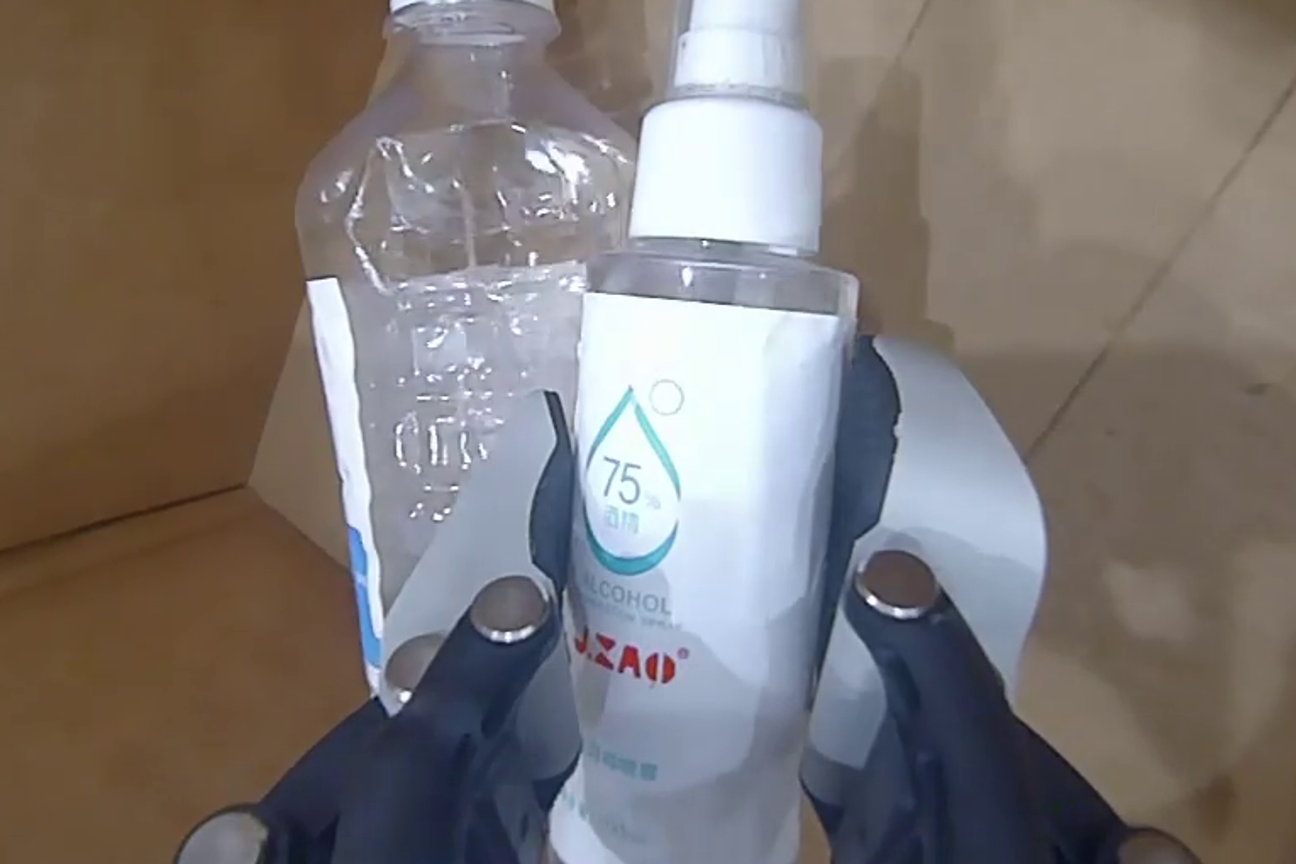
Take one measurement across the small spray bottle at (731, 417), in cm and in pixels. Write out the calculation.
Physical size: about 3.4 cm
Edge pixels: (578, 401), (834, 429)
Size in the image = sqrt((834 - 578)^2 + (429 - 401)^2) = 258 px
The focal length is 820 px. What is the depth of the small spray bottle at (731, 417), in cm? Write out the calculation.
Distance from the camera = focal length * physical size / size in the image = 820 * 3.4 / 258 = 10.8 cm
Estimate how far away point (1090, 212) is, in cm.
14.3
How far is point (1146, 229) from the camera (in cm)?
14.0
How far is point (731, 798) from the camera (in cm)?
11.0
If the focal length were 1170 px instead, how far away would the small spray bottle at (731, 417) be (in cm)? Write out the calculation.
Distance from the camera = focal length * physical size / size in the image = 1170 * 3.4 / 258 = 15.4 cm
